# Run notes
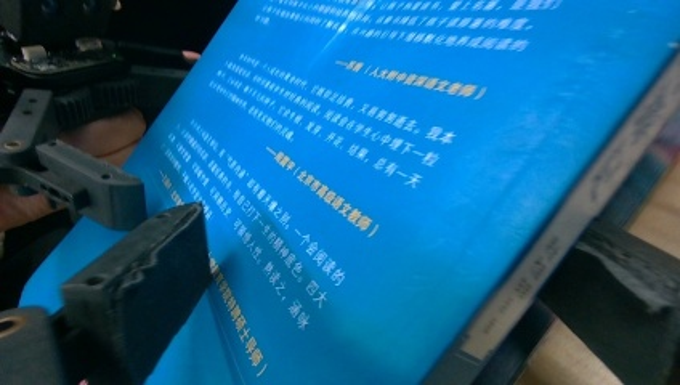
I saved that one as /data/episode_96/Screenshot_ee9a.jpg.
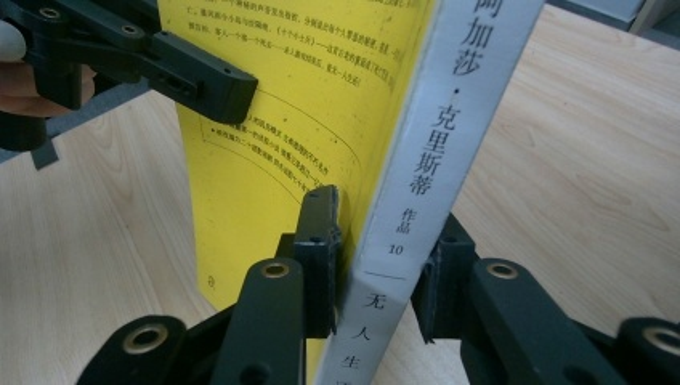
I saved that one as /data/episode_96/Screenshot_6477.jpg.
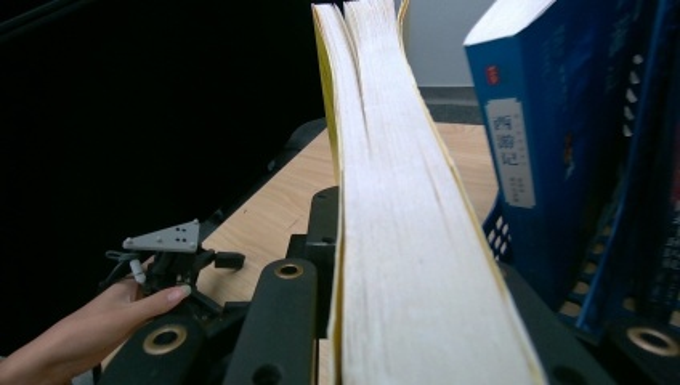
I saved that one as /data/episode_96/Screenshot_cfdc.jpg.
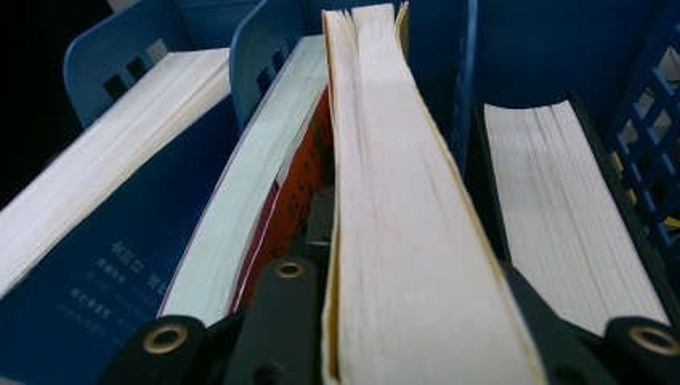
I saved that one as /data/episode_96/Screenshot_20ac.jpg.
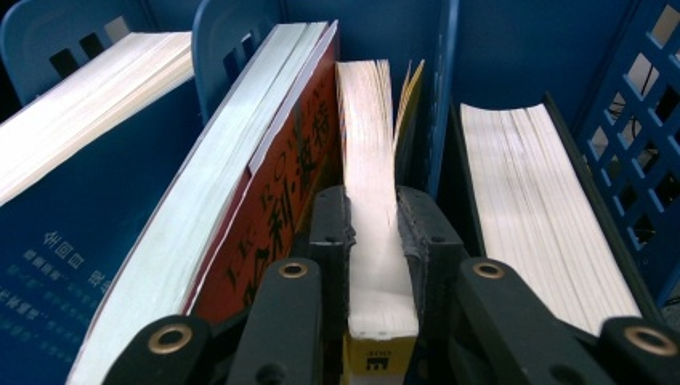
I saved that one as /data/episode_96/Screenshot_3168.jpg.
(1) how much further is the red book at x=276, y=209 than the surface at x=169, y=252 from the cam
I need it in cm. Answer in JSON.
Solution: {"result_cm": 3.6}
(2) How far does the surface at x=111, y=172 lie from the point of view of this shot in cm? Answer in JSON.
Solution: {"result_cm": 12.6}
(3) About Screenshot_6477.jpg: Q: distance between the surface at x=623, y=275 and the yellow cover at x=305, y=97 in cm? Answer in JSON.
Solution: {"result_cm": 22.1}
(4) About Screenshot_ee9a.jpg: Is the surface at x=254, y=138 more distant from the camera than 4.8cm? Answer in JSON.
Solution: {"result": true}
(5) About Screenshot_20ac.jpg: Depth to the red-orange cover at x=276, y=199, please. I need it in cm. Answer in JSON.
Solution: {"result_cm": 11.1}
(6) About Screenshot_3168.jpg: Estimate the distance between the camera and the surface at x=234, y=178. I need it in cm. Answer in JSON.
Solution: {"result_cm": 9.9}
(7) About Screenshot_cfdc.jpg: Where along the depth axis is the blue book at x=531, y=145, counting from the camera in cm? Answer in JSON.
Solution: {"result_cm": 20.4}
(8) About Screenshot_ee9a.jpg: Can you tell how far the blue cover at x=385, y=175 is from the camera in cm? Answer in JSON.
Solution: {"result_cm": 7.4}
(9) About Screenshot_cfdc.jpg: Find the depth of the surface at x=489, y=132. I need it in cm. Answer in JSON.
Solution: {"result_cm": 21.3}
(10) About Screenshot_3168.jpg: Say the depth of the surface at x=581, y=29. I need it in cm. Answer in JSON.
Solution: {"result_cm": 16.3}
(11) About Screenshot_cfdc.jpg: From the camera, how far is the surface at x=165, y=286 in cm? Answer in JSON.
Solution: {"result_cm": 39.4}
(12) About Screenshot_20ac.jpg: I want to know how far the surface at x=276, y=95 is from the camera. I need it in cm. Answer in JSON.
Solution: {"result_cm": 14.9}
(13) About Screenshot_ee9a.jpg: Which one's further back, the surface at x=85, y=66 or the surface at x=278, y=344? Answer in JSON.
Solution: {"result": "surface at x=85, y=66"}
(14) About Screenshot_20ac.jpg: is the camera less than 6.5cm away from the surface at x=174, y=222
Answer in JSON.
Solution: {"result": false}
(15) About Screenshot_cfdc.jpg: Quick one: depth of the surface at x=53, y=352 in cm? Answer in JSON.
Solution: {"result_cm": 34.6}
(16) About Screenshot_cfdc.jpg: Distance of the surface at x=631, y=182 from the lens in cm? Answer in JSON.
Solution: {"result_cm": 23.7}
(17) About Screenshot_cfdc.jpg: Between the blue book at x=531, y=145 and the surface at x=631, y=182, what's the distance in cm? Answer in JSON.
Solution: {"result_cm": 9.6}
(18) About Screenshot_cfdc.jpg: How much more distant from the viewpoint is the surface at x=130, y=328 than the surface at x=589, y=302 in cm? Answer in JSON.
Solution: {"result_cm": 15.7}
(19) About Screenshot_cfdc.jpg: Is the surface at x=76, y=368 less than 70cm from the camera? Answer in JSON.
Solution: {"result": true}
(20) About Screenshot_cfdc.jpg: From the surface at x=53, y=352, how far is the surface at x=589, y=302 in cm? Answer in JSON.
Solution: {"result_cm": 46.9}
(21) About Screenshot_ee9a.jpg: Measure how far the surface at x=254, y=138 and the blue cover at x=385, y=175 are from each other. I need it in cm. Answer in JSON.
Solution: {"result_cm": 5.2}
